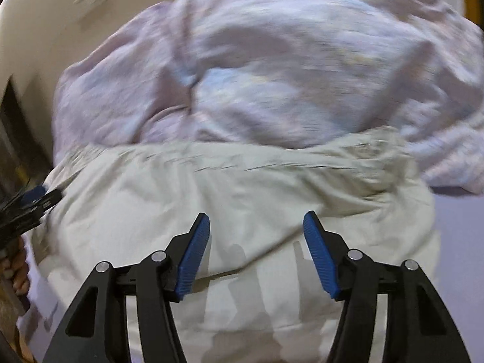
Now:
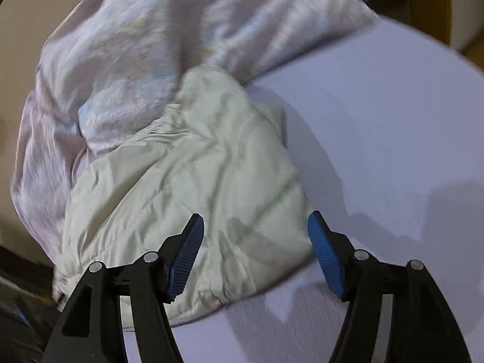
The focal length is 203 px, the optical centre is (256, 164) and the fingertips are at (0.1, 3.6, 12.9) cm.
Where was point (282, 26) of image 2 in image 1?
[442, 160]
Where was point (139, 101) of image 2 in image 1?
[296, 126]
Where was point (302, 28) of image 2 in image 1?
[452, 172]
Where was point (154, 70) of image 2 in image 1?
[337, 113]
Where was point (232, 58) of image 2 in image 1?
[406, 162]
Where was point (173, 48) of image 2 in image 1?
[370, 112]
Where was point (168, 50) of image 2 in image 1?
[365, 109]
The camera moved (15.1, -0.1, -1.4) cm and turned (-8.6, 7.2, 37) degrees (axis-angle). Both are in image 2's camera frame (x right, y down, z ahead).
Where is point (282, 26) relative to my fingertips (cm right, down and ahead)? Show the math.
Match in image 1: (442, 160)
Lens distortion: too large to triangulate
Depth by eye: about 23.8 cm
Right of the camera: about 3.6 cm
Down from the camera: about -19.6 cm
Offset = (right, down, depth) - fingertips = (3.6, -19.6, 23.8) - (0.1, 3.6, 12.9) = (3.5, -23.2, 10.9) cm
Between the fingers? no
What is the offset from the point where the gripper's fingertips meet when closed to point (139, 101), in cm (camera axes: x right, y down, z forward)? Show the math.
Match in image 1: (296, 126)
Lens distortion: too large to triangulate
Depth by eye: about 26.5 cm
Right of the camera: about -18.1 cm
Down from the camera: about -9.7 cm
Offset = (right, down, depth) - fingertips = (-18.1, -9.7, 26.5) - (0.1, 3.6, 12.9) = (-18.2, -13.3, 13.6) cm
Between the fingers? no
